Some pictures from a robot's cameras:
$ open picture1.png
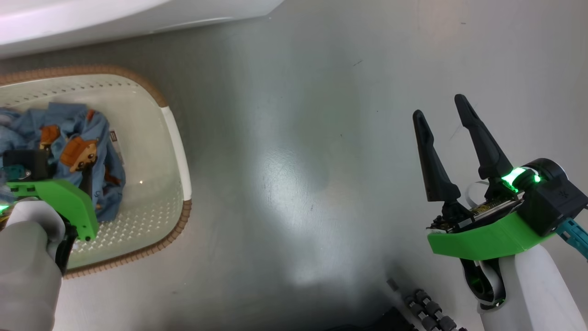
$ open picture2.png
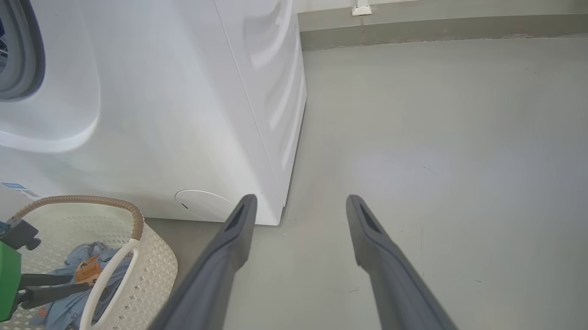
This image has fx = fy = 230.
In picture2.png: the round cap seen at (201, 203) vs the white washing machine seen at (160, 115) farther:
The round cap
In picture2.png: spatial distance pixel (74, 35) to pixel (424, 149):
53.7 centimetres
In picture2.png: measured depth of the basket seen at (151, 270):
30.1 centimetres
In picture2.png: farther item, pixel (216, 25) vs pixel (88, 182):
Pixel (88, 182)
